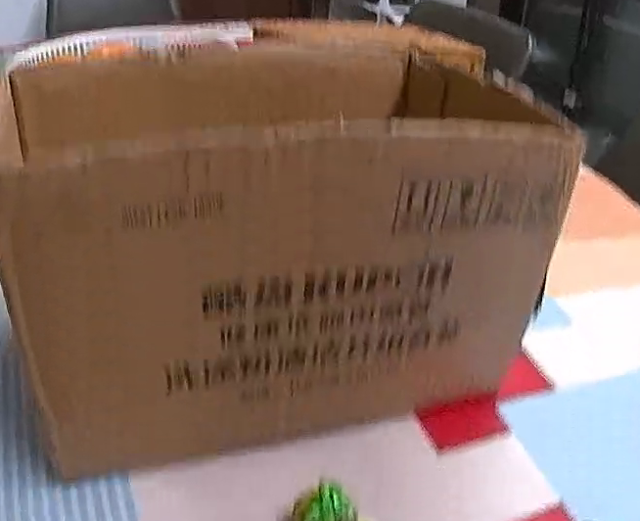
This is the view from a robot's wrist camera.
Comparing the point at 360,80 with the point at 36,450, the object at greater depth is the point at 360,80.
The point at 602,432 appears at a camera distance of 30.6 cm.
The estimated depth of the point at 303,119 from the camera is 34.6 cm.
